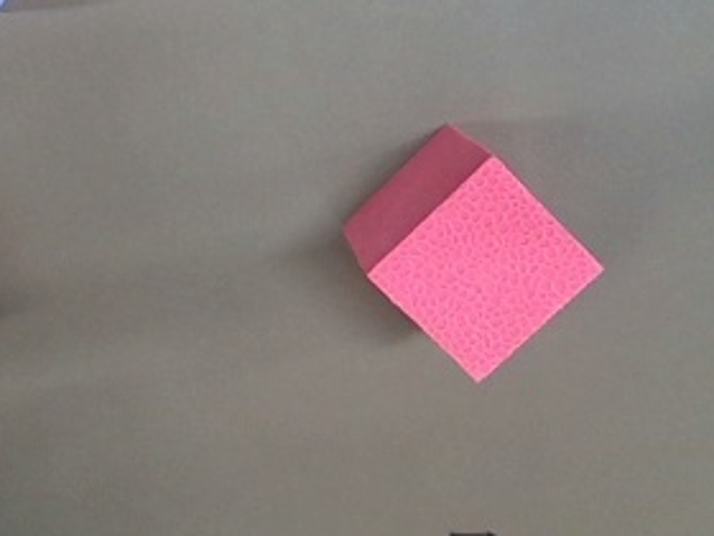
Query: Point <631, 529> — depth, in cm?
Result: 47.2 cm
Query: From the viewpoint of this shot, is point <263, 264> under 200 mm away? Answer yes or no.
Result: no
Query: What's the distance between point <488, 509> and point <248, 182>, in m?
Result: 0.185 m
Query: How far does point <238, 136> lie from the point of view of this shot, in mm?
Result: 386 mm
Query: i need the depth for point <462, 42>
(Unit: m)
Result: 0.388 m
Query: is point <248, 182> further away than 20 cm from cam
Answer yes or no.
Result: yes
